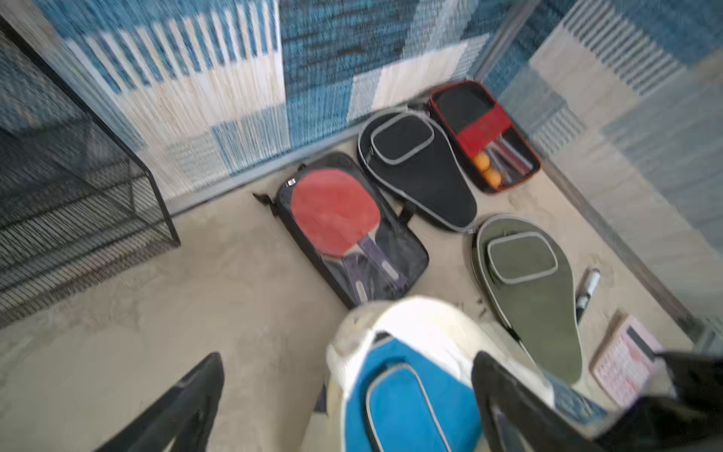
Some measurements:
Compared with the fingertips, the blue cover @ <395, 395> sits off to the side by 5.8 cm to the right.
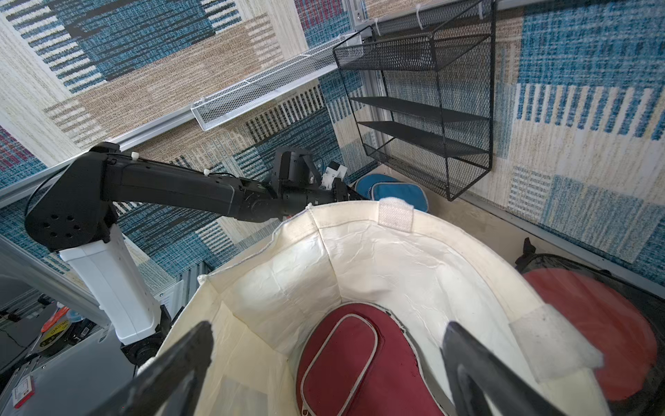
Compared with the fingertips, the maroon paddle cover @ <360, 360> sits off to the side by 4.3 cm to the right.
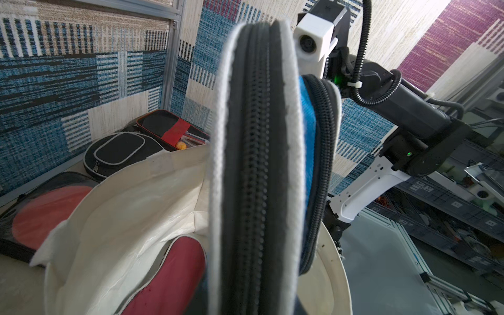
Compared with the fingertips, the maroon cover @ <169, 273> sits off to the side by 13.2 cm to the left.
